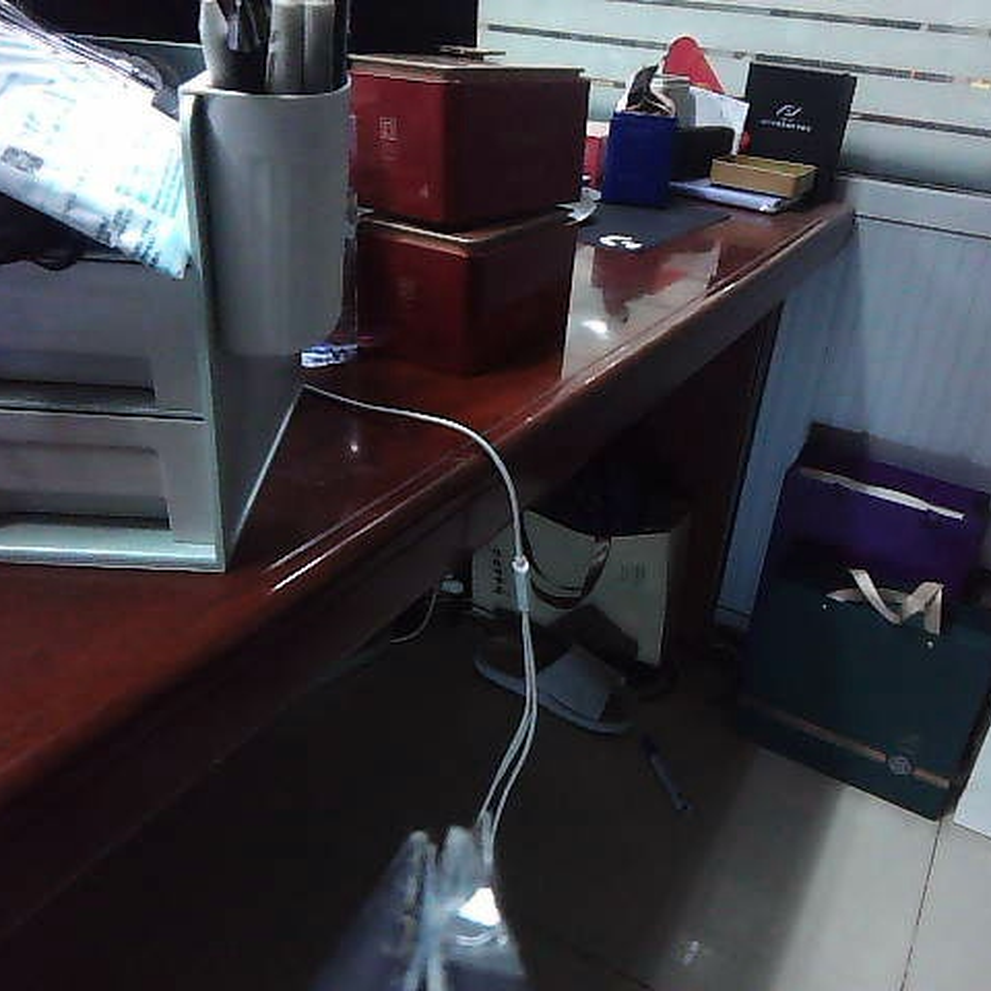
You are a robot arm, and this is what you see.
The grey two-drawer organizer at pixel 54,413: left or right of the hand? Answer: Left, as far as I can tell.
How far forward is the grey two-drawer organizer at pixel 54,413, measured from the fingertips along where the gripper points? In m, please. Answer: 0.267 meters ahead.
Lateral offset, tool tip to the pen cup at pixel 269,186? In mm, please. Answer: 86 millimeters left to line up with the pen cup at pixel 269,186.
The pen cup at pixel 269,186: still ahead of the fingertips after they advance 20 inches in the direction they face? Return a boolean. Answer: false
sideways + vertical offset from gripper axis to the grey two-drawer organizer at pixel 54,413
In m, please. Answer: The in-plane displacement from the gripper axis to the grey two-drawer organizer at pixel 54,413 amounts to 0.179 meters left and 0.086 meters down.
